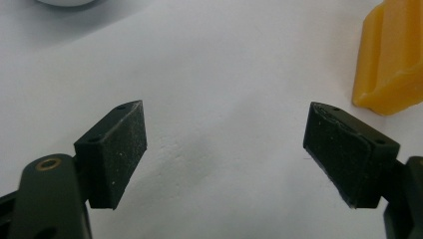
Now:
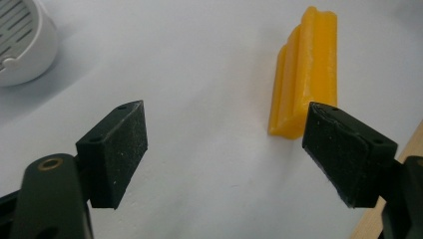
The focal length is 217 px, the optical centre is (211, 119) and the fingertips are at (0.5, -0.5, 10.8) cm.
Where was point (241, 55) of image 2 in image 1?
[319, 15]
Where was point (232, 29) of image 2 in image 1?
out of view
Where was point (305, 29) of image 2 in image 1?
out of view
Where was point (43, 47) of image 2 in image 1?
out of view
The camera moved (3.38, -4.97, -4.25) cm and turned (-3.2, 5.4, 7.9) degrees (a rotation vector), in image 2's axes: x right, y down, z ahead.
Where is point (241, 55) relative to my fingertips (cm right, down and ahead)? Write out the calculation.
Match in image 1: (319, 15)
Lens distortion: small
With the camera's turn undone = (319, 15) rotated by (3.2, -5.4, -7.9) degrees = (282, -8)
Shift in y = -8 - 55 = -63 px
Pixels from centre = -8 - 119 = -127 px
Depth = (focal length · move down - pixels from centre · move ahead) / shift = (217 · (-4.97) - (-127) · (-4.25)) / (-63) = (-1078.49 - 539.75) / (-63) = -1618.24 / (-63) = 25.7 cm
Right of the camera = (x - centre x) · depth / focal length = (241 - 211) · 25.7 / 217 = 3.6 cm
Down from the camera = (y - centre y) · depth / focal length = (55 - 119) · 25.7 / 217 = -7.6 cm
Offset = (right, down, depth) - fingertips = (3.6, -7.6, 25.7) - (0.5, -0.5, 10.8) = (3.1, -7.1, 14.9) cm
Between the fingers? no
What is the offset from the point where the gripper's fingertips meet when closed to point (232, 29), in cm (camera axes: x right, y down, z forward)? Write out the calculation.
Match in image 1: out of view, so can't triangulate
Depth by eye ≈ 26.4 cm
Right of the camera ≈ 2.6 cm
Down from the camera ≈ -11.1 cm
Offset = (right, down, depth) - fingertips = (2.6, -11.1, 26.4) - (0.5, -0.5, 10.8) = (2.1, -10.6, 15.6) cm
Between the fingers? no
